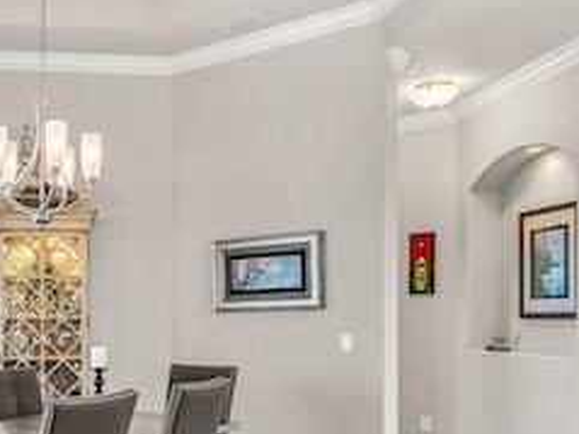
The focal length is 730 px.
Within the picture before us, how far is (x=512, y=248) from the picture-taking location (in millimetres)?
5995

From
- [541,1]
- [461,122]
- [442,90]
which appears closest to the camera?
[541,1]

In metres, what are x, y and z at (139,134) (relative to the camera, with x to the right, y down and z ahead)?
(-1.07, -0.58, 5.15)

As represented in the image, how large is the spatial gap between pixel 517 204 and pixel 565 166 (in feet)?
1.73

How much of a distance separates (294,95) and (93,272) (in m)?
1.75

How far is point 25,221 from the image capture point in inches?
180

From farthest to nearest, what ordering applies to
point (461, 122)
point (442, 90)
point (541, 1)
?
point (461, 122) → point (442, 90) → point (541, 1)

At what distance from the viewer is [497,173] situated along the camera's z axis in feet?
19.3

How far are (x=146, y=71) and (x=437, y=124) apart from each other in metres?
2.33

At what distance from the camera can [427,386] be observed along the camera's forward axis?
235 inches

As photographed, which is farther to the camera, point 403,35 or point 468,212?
point 468,212

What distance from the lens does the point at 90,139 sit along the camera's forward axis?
338 centimetres

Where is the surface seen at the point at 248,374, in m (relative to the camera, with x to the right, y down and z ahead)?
(-0.28, 1.04, 4.80)

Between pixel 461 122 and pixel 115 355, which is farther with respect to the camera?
pixel 461 122

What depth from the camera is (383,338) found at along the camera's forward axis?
4.46 meters

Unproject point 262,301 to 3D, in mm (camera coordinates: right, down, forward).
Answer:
(-192, 554, 4785)

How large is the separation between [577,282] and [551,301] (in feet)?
2.28

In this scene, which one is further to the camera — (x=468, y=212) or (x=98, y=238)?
(x=468, y=212)

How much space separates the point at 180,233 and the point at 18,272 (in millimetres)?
1169

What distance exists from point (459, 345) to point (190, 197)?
2.35 meters

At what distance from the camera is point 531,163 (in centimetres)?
587

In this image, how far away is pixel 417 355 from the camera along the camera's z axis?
19.8 ft

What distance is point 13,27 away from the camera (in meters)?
4.49
